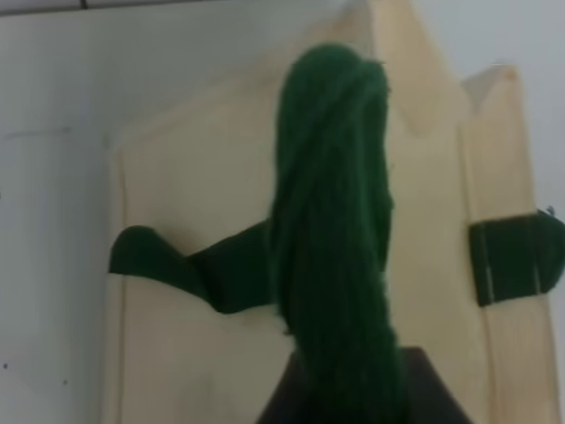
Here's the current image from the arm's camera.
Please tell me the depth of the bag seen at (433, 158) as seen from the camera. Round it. approx. 19 inches
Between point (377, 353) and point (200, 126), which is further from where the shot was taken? point (200, 126)
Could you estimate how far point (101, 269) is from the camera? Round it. approx. 19 inches
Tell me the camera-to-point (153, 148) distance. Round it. approx. 19 inches
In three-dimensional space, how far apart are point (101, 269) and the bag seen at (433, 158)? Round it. approx. 8 inches
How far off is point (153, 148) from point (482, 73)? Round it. approx. 9 inches
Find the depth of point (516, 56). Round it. approx. 21 inches
